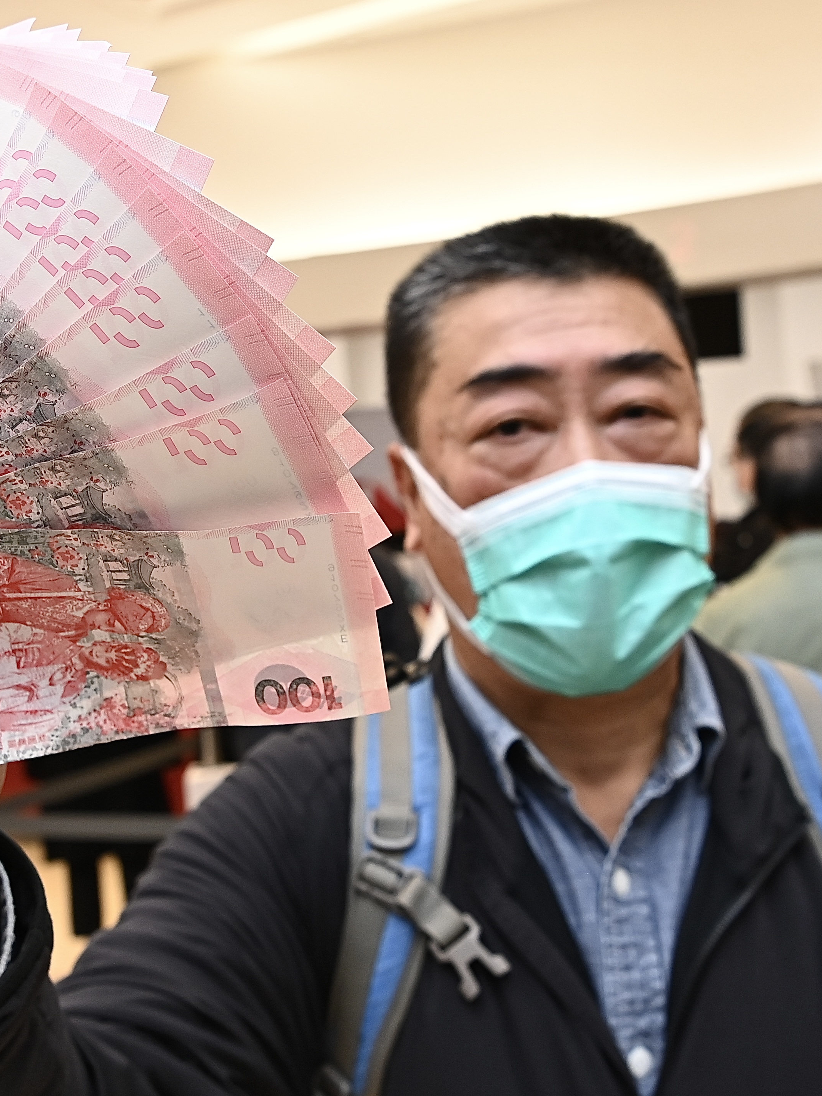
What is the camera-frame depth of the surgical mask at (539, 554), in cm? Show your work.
Opposite edges: (401, 455), (709, 455)
Physical span across the line of sight ≈ 15.5 cm
Apparent span = 709 − 401 = 308 px
Focal length ≈ 1100 px
Depth = focal length × physical span ÷ apparent span = 1100 × 15.5 ÷ 308 = 55.4 cm
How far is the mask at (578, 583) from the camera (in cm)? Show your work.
Opposite edges: (402, 457), (710, 457)
Physical span across the line of sight ≈ 15.5 cm
Apparent span = 710 − 402 = 308 px
Depth = focal length × physical span ÷ apparent span = 1100 × 15.5 ÷ 308 = 55.4 cm
